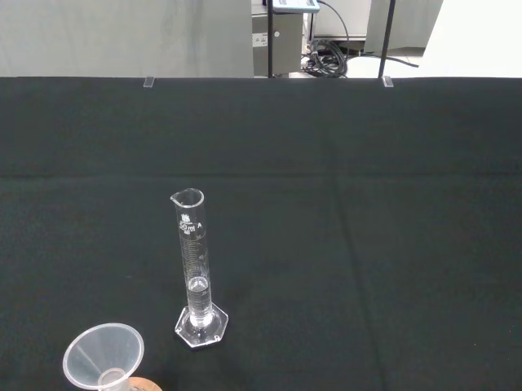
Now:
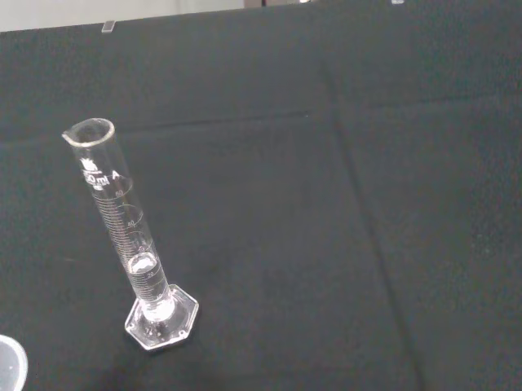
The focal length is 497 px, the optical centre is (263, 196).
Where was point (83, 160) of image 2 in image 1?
[183, 215]
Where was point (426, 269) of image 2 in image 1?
[395, 306]
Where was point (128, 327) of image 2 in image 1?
[177, 330]
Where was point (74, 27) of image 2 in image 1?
[121, 79]
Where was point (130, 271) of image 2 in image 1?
[190, 288]
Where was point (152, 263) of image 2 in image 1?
[204, 285]
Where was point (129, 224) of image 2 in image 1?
[199, 257]
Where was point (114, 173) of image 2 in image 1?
[199, 224]
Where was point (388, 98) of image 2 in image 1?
[376, 169]
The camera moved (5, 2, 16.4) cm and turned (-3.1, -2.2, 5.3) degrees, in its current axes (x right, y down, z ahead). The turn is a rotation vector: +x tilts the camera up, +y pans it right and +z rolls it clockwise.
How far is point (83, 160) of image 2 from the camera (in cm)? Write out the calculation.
Same point in image 1: (183, 215)
Lens distortion: small
Corrected for the turn = (183, 215) rotated by (3.1, 2.2, -5.3) degrees = (203, 194)
Disparity in x = 203 - 83 = 120 px
Pixels from centre = 203 - 263 = -60 px
Depth = (focal length × move right - pixels from centre × move ahead) / disparity = (497 × 5 - (-60) × 16.4) / 120 = (2485 - (-984)) / 120 = 3469 / 120 = 28.9 cm
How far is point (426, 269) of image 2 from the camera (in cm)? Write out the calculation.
Same point in image 1: (395, 306)
Lens distortion: small
Corrected for the turn = (395, 306) rotated by (3.1, 2.2, -5.3) degrees = (423, 266)
Disparity in x = 423 - 426 = -3 px, too small to triangulate
Depth by eye ≈ 44.5 cm
